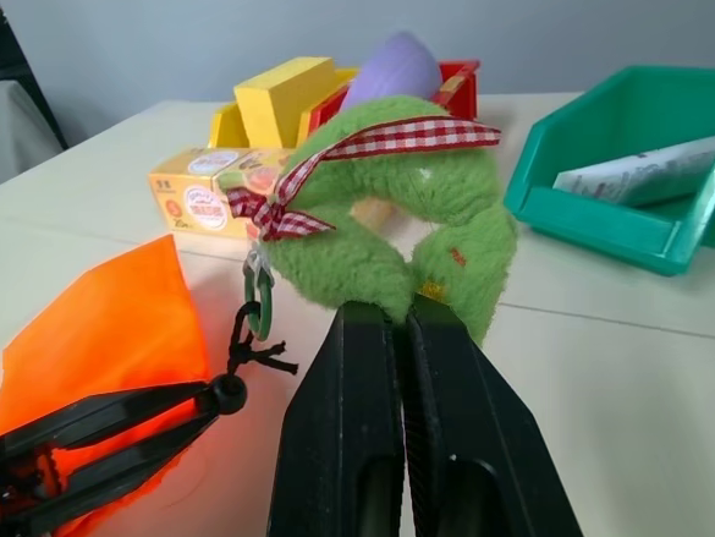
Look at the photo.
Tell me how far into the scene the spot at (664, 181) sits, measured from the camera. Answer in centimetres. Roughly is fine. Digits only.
35

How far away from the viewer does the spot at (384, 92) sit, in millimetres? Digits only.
401

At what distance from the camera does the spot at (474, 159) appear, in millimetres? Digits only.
105

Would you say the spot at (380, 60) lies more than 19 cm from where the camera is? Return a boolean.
True

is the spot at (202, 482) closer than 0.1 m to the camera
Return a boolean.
False

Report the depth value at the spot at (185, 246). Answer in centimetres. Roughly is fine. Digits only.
44

